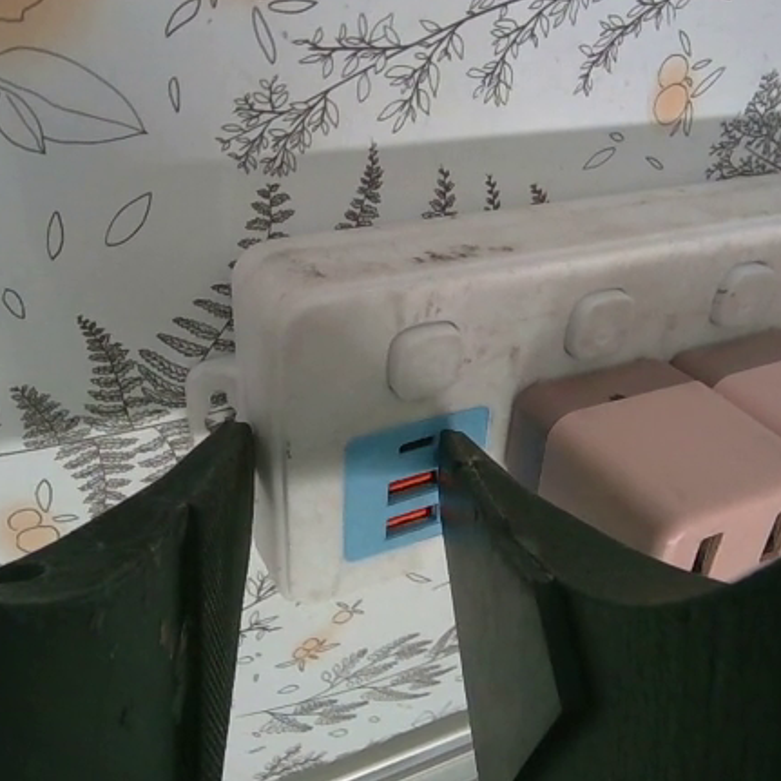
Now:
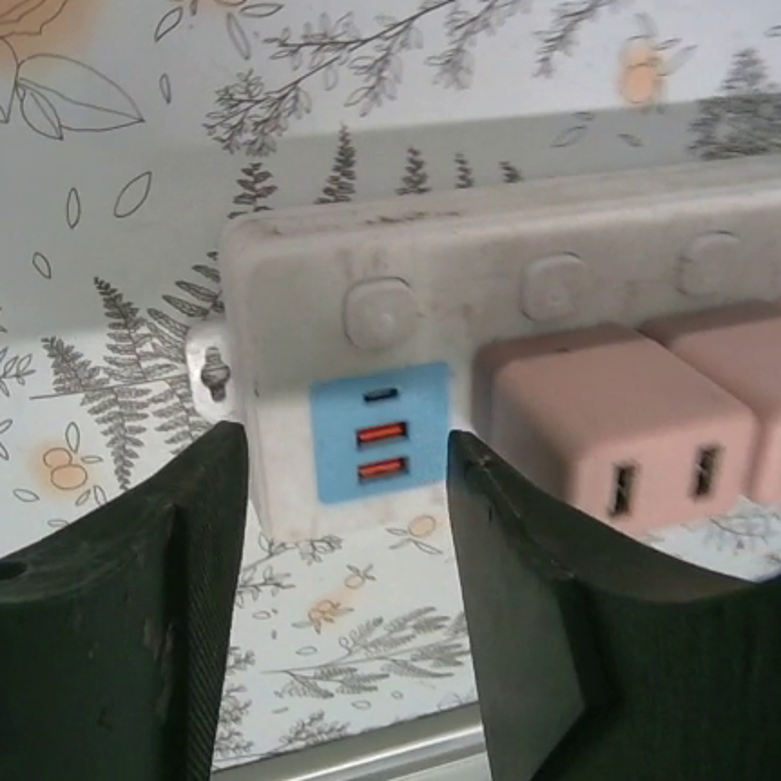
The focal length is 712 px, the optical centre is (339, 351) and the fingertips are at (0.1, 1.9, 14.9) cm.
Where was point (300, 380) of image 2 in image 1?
[336, 436]
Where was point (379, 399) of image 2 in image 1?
[415, 449]
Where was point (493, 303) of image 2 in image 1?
[540, 343]
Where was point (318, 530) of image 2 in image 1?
[339, 588]
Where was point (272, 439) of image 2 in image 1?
[301, 500]
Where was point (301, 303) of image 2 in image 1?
[345, 354]
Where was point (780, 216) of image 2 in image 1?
out of view
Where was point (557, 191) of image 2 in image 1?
[599, 218]
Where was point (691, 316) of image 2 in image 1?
[721, 348]
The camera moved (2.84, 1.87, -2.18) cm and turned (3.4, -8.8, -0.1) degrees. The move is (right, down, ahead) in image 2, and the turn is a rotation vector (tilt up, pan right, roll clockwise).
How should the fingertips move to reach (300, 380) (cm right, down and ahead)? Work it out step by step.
In image 1: (336, 436)
Lens distortion: small
With the camera's turn undone = (336, 436) rotated by (-3.4, 8.8, 0.1) degrees = (446, 481)
Shift in x = 446 − 300 = 146 px
Pixels from centre = 446 − 339 = 107 px
Depth = (focal length × move right − pixels from centre × move ahead) ÷ shift = (712 × 2.84 − 107 × (-2.18)) ÷ 146 = (2022.08 − (-233.26)) ÷ 146 = 2255.34 ÷ 146 = 15.4 cm
Right of the camera = (x − centre x) × depth ÷ focal length = (300 − 339) × 15.4 ÷ 712 = -0.8 cm
Down from the camera = (y − centre y) × depth ÷ focal length = (380 − 351) × 15.4 ÷ 712 = 0.6 cm
Offset = (right, down, depth) − fingertips = (-0.8, 0.6, 15.4) − (0.1, 1.9, 14.9) = (-0.9, -1.3, 0.5) cm
Would closing now pinch that exact spot? maybe
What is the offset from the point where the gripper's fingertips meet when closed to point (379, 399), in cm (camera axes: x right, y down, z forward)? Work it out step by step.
In image 1: (415, 449)
Lens distortion: small
With the camera's turn undone = (415, 449) rotated by (-3.4, 8.8, 0.1) degrees = (530, 496)
Shift in x = 530 − 379 = 151 px
Pixels from centre = 530 − 339 = 191 px
Depth = (focal length × move right − pixels from centre × move ahead) ÷ shift = (712 × 2.84 − 191 × (-2.18)) ÷ 151 = (2022.08 − (-416.38)) ÷ 151 = 2438.46 ÷ 151 = 16.1 cm
Right of the camera = (x − centre x) × depth ÷ focal length = (379 − 339) × 16.1 ÷ 712 = 0.9 cm
Down from the camera = (y − centre y) × depth ÷ focal length = (399 − 351) × 16.1 ÷ 712 = 1.1 cm
Offset = (right, down, depth) − fingertips = (0.9, 1.1, 16.1) − (0.1, 1.9, 14.9) = (0.8, -0.8, 1.2) cm
Would closing now pinch that exact spot? maybe
